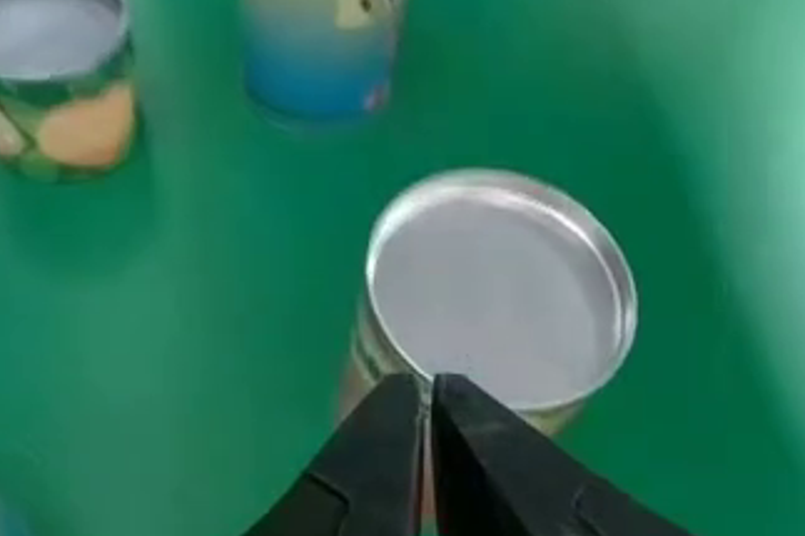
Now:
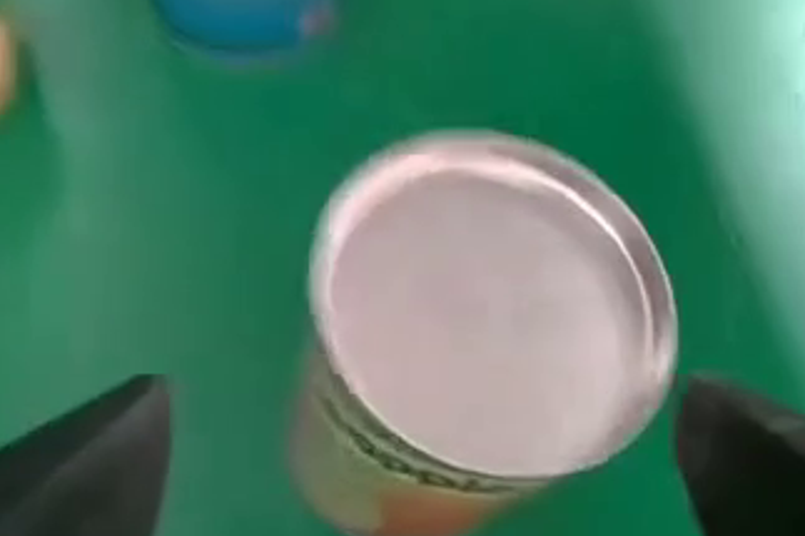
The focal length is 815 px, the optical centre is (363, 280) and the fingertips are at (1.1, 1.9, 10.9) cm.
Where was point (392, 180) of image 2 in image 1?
[427, 202]
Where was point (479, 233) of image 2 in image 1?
[489, 240]
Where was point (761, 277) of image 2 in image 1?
[748, 323]
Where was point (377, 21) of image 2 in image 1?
[424, 99]
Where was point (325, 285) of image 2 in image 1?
[376, 268]
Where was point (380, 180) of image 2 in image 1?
[418, 201]
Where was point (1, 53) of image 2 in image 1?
[129, 111]
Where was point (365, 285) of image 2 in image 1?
[404, 271]
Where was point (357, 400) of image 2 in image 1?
[395, 351]
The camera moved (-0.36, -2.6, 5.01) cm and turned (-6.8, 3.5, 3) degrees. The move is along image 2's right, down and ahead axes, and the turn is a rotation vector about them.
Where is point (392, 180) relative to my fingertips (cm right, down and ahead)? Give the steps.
Match in image 1: (427, 202)
Lens distortion: small
Corrected for the turn = (427, 202) rotated by (6.8, -3.5, -3) degrees = (371, 101)
Disparity in y = 101 - 180 = -79 px
Pixels from centre = 101 - 280 = -179 px
Depth = (focal length * move down - pixels from centre * move ahead) / disparity = (815 * (-2.6) - (-179) * 5.01) / (-79) = (-2119 - (-896.79)) / (-79) = -1222.21 / (-79) = 15.5 cm
Right of the camera = (x - centre x) * depth / focal length = (392 - 363) * 15.5 / 815 = 0.6 cm
Down from the camera = (y - centre y) * depth / focal length = (180 - 280) * 15.5 / 815 = -1.9 cm
From the fingertips = (right, down, depth) - fingertips = (0.6, -1.9, 15.5) - (1.1, 1.9, 10.9) = (-0.5, -3.8, 4.6) cm
Between the fingers? no
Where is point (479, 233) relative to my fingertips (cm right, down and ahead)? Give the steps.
Match in image 1: (489, 240)
Lens distortion: small
Corrected for the turn = (489, 240) rotated by (6.8, -3.5, -3) degrees = (435, 137)
Disparity in y = 137 - 233 = -96 px
Pixels from centre = 137 - 280 = -143 px
Depth = (focal length * move down - pixels from centre * move ahead) / disparity = (815 * (-2.6) - (-143) * 5.01) / (-96) = (-2119 - (-716.43)) / (-96) = -1402.57 / (-96) = 14.6 cm
Right of the camera = (x - centre x) * depth / focal length = (479 - 363) * 14.6 / 815 = 2.1 cm
Down from the camera = (y - centre y) * depth / focal length = (233 - 280) * 14.6 / 815 = -0.8 cm
From the fingertips = (right, down, depth) - fingertips = (2.1, -0.8, 14.6) - (1.1, 1.9, 10.9) = (1.0, -2.7, 3.7) cm
Between the fingers? no
